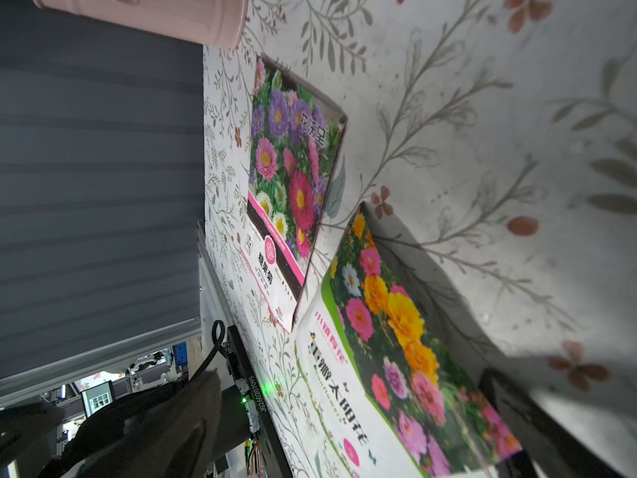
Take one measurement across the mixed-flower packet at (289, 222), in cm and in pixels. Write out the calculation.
Physical span ≈ 17.3 cm
Endpoints: (280, 323), (302, 82)
Apparent span = √((302 - 280)² + (323 - 82)²) = 242 px
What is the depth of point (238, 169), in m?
0.268
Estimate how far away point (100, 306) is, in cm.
48.8
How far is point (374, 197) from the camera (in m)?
0.123
